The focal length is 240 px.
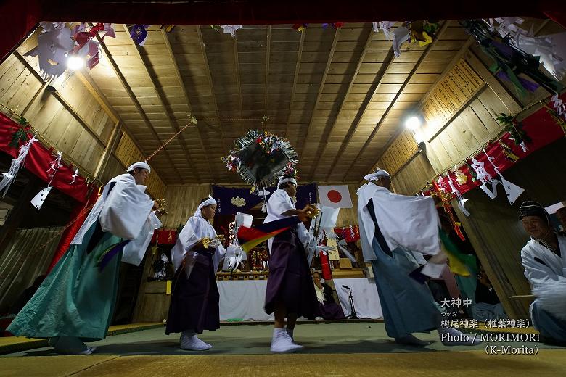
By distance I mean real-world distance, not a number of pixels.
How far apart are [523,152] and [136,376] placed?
523cm

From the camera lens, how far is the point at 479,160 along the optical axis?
14.4 feet

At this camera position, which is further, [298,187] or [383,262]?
[298,187]

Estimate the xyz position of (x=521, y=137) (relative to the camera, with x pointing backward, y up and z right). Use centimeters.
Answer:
(-366, 78, 361)

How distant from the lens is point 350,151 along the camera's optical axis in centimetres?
773

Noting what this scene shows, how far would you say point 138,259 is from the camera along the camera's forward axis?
8.58ft

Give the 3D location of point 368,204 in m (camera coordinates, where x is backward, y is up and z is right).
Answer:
(-2.68, -0.18, 0.95)

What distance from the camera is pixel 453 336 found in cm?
204

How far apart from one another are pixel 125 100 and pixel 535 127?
302 inches

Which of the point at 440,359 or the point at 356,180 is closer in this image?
the point at 440,359

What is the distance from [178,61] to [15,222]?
3981 mm

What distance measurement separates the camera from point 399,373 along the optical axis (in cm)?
102

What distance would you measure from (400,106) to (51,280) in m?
7.01

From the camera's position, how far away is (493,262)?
4594 millimetres

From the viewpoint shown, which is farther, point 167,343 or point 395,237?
point 167,343

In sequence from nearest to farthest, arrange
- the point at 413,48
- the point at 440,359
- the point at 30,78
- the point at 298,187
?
the point at 440,359 → the point at 30,78 → the point at 413,48 → the point at 298,187

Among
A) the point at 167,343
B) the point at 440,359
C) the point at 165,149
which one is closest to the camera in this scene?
the point at 440,359

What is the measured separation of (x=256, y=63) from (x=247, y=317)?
6.09 metres

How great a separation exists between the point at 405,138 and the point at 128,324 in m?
9.13

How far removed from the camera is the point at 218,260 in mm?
3137

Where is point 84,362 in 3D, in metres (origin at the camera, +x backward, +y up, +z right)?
(-1.39, -1.00, -1.14)

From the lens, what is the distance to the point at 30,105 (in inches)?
148

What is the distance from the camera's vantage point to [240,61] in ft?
16.1
